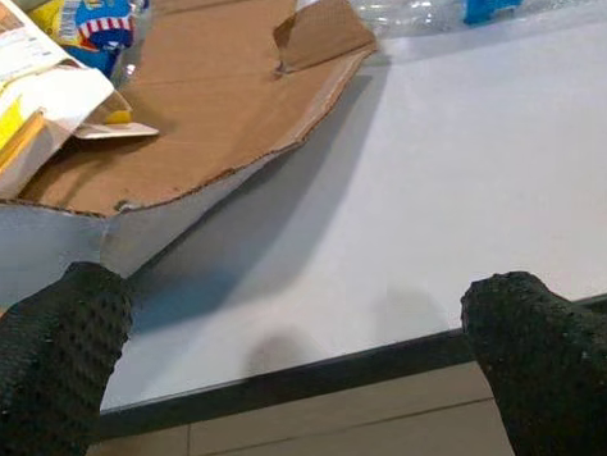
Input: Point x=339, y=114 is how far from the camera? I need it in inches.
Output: 8.4 in
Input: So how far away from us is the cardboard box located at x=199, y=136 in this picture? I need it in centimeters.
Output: 22.1 cm
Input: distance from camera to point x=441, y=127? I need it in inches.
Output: 7.6 in
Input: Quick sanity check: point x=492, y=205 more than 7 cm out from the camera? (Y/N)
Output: Y
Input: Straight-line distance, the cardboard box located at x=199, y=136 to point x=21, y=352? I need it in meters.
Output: 0.168 m
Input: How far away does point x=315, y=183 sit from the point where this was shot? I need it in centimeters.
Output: 18.6 cm
